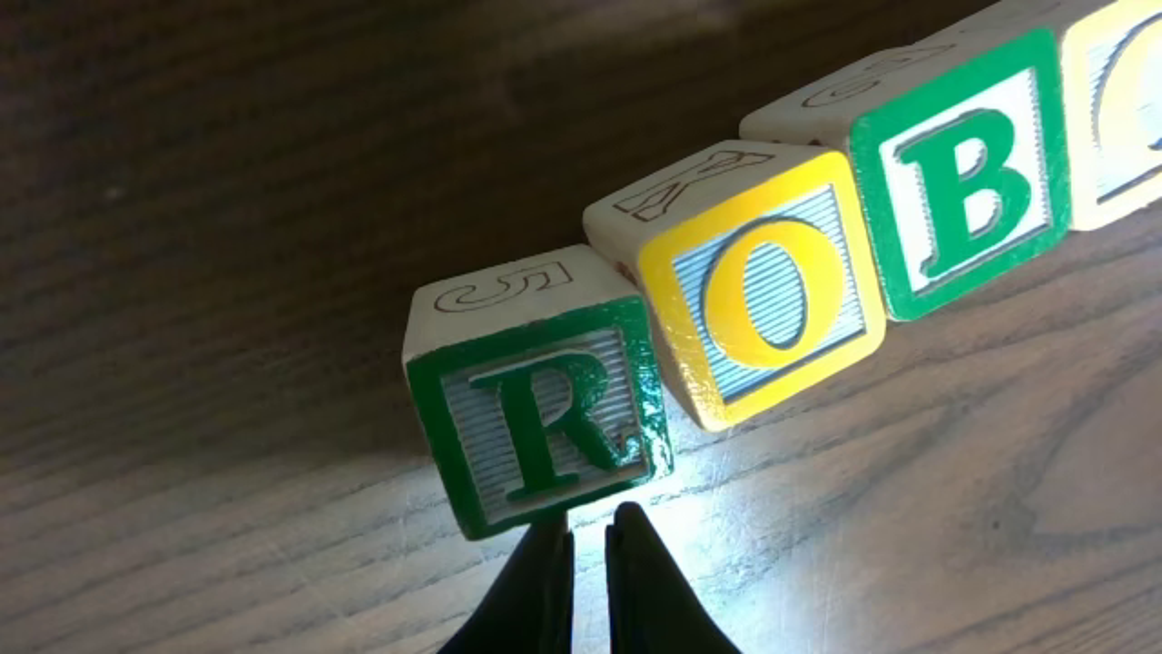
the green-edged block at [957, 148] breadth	2.9 cm
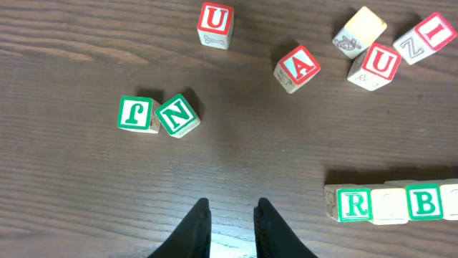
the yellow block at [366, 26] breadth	3.0 cm
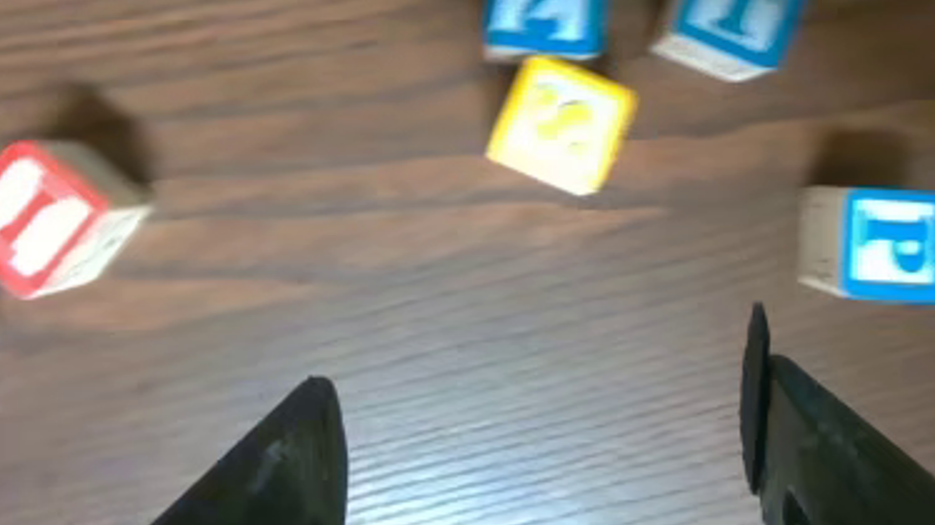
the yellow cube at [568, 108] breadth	3.2 cm
